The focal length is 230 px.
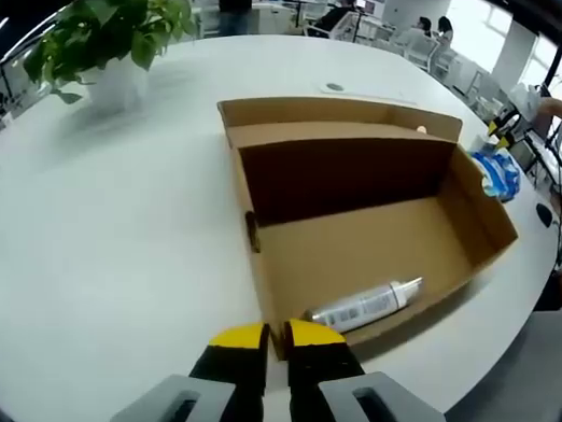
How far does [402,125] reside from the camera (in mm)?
338

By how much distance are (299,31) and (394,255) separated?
116.09 inches

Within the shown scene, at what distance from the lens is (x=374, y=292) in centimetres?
17.7

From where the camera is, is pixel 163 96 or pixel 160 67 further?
pixel 160 67

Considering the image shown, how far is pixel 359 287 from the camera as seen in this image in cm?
20.4

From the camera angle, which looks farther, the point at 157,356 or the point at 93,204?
the point at 93,204

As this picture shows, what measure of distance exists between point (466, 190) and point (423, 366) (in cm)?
22.6

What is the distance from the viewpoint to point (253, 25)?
2.110 metres

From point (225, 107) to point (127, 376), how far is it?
34.1cm

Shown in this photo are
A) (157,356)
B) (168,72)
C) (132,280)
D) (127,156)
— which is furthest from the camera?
(168,72)

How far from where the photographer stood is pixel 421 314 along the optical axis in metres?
0.191

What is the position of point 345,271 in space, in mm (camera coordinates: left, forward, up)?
(-63, 213, -59)

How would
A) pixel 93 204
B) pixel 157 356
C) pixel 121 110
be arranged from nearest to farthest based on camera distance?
pixel 157 356 < pixel 93 204 < pixel 121 110

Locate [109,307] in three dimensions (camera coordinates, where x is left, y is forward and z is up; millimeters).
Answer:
(174, 166, -95)

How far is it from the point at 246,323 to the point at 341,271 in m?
0.104

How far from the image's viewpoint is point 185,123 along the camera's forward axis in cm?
33.3

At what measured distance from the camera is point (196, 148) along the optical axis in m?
0.298

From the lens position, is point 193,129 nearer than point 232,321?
No

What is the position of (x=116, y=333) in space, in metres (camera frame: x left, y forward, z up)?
(0.159, 0.153, -0.116)

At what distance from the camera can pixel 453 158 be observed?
0.242 metres

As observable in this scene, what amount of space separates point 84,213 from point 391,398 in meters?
0.351

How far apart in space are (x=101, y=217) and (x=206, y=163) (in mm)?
158

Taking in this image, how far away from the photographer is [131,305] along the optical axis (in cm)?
17.3
